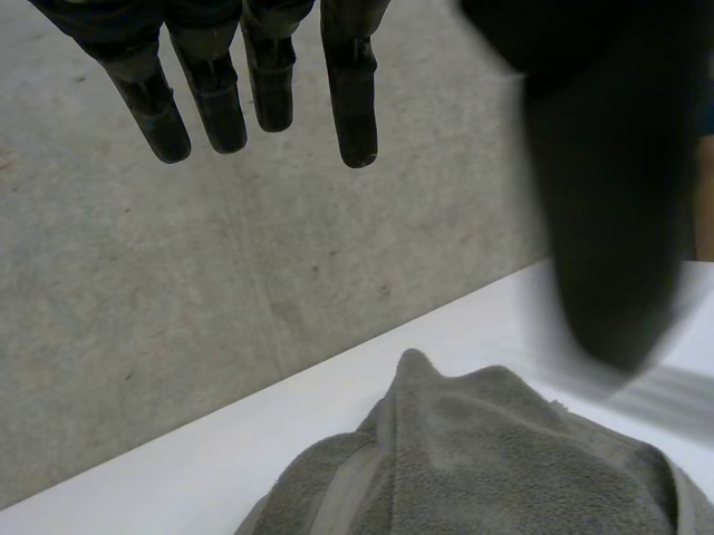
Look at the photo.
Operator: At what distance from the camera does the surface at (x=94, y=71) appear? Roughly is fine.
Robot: Approx. 55 centimetres.
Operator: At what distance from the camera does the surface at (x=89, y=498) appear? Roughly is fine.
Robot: Approx. 53 centimetres.
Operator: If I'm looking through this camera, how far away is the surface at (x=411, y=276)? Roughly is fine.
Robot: Approx. 81 centimetres.
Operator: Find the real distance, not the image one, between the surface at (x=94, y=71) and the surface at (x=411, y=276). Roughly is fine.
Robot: Approx. 57 centimetres.
